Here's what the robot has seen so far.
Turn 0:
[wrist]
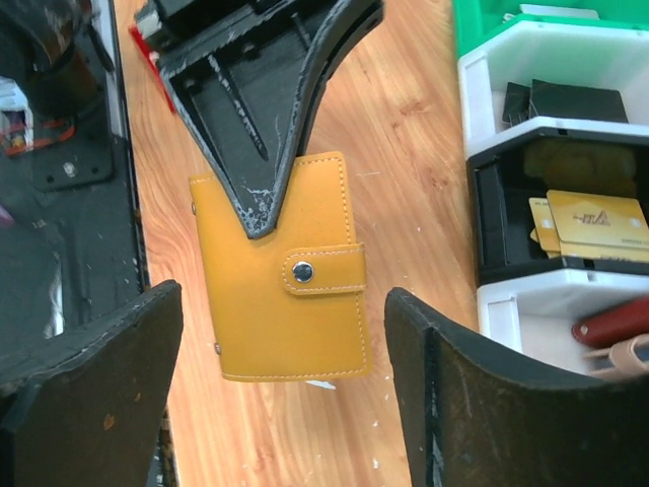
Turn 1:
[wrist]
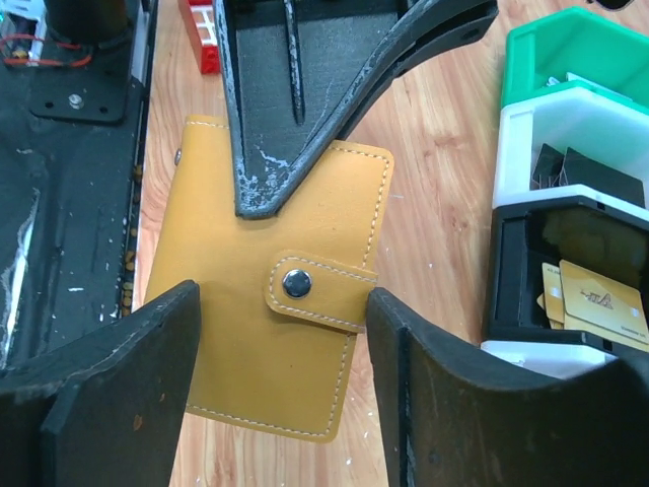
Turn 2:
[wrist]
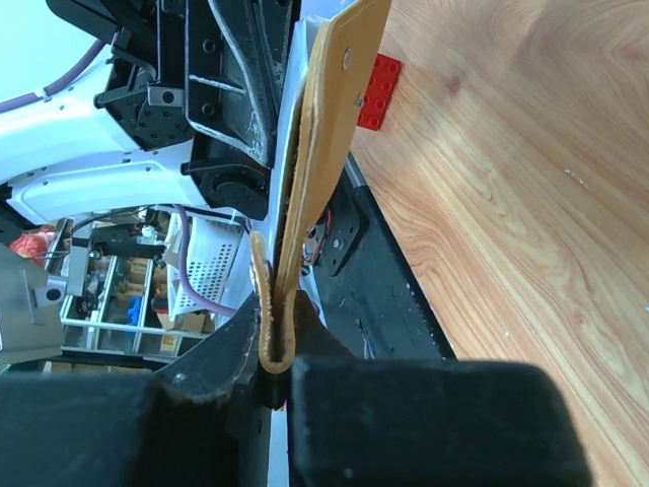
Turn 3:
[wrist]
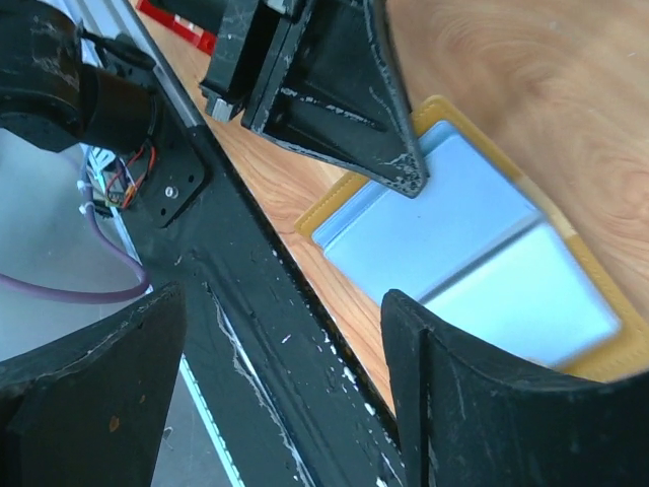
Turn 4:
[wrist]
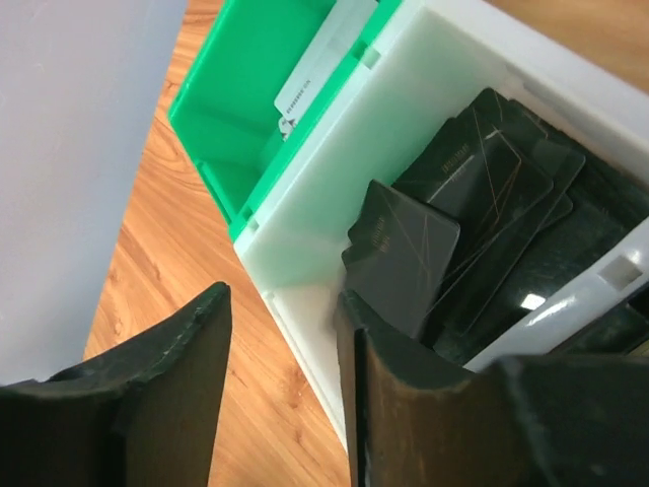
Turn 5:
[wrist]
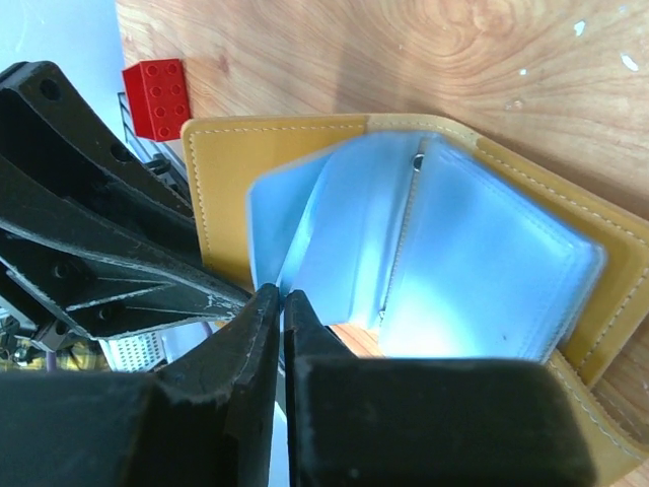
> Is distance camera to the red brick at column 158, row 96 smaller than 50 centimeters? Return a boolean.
True
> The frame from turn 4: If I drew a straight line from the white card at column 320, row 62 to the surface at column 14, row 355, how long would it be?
Approximately 53.7 centimeters.
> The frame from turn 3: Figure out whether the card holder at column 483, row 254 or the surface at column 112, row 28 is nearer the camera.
The card holder at column 483, row 254.
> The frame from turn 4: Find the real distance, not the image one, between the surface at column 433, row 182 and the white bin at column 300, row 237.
Approximately 7.0 centimeters.
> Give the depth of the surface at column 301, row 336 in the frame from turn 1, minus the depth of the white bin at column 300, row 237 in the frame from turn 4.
-7.6 centimeters.
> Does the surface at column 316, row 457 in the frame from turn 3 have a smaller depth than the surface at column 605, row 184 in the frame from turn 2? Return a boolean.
False
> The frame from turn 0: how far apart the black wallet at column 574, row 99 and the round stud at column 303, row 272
Approximately 38.4 centimeters.
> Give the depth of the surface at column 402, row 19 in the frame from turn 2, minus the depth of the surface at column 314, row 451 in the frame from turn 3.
12.7 centimeters.
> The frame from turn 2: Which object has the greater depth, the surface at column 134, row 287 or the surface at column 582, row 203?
The surface at column 134, row 287.
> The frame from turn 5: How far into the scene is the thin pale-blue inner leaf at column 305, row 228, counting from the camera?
Approximately 14.1 centimeters.
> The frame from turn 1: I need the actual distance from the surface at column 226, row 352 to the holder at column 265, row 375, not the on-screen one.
Approximately 1.5 centimeters.
